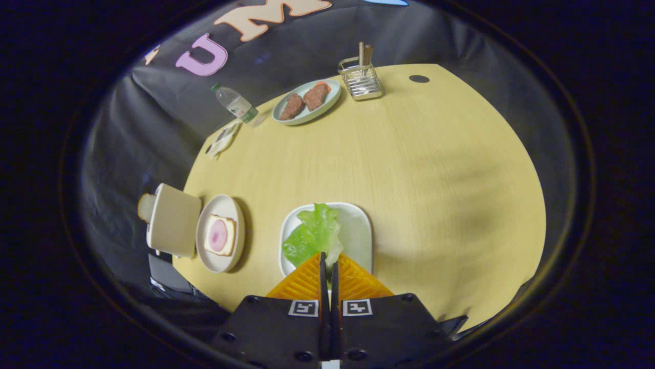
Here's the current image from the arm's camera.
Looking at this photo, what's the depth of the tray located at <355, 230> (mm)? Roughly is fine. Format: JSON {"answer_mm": 227}
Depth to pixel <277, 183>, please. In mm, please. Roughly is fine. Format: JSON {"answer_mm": 333}
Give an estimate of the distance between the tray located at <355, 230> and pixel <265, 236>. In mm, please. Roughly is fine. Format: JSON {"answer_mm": 169}
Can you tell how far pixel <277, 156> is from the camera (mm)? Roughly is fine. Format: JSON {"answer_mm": 371}
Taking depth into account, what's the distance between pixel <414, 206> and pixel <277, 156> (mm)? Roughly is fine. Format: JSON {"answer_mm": 311}
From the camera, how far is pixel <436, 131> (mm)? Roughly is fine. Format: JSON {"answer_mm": 254}
